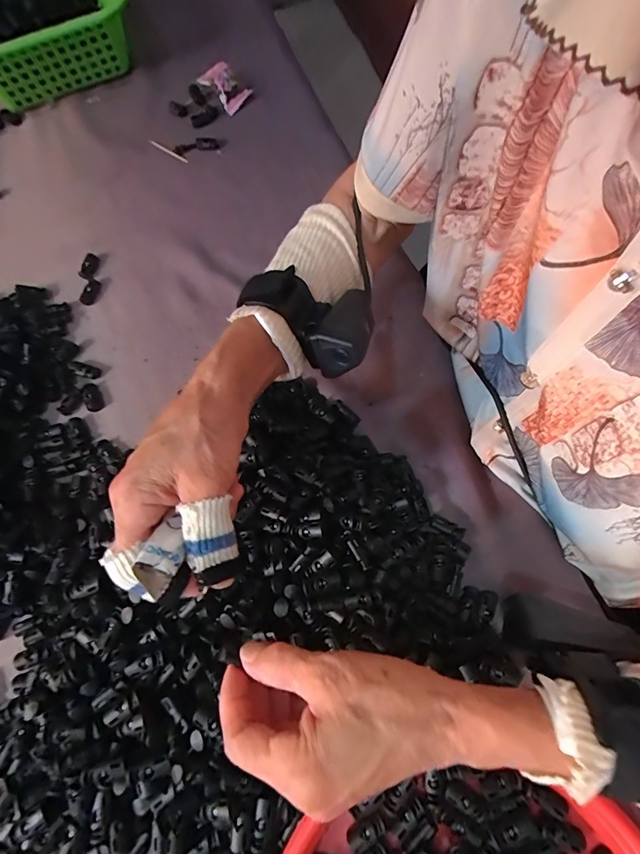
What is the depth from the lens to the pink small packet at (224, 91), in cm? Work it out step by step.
Opposite edges: (207, 70), (243, 106)
Real span across the line of sight ≈ 6.3 cm
Span in the image = √((243 − 207)² + (106 − 70)²) = 51 px
Focal length ≈ 420 px
Depth = focal length × real span / span in the image = 420 × 6.3 / 51 = 51.9 cm
